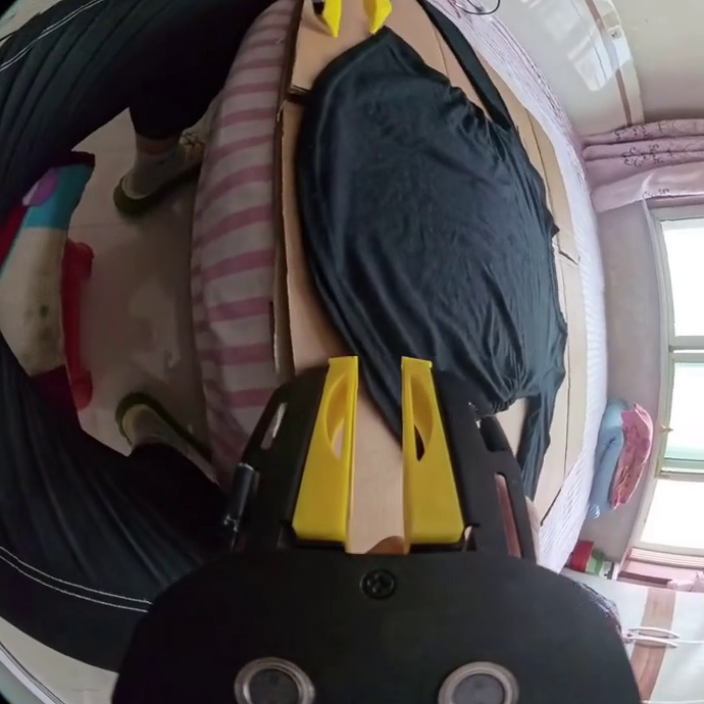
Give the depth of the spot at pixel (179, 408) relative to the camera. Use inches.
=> 38.4 in
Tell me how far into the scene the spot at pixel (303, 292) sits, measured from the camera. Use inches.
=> 11.2 in
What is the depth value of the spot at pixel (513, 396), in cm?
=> 50.6 cm
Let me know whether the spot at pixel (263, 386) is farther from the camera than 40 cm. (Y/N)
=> N
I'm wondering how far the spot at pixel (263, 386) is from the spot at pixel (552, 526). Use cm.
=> 149.5 cm
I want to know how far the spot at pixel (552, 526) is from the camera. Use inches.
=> 40.0 in
